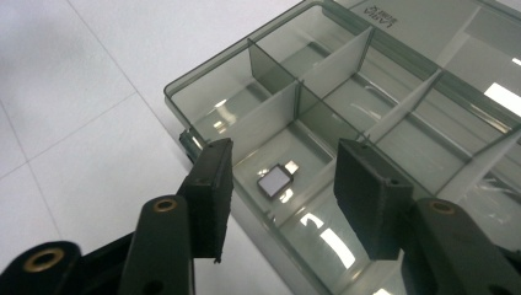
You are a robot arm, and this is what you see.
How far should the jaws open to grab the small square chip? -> Approx. 1.5 centimeters.
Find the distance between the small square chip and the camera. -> Approx. 16.2 centimeters.
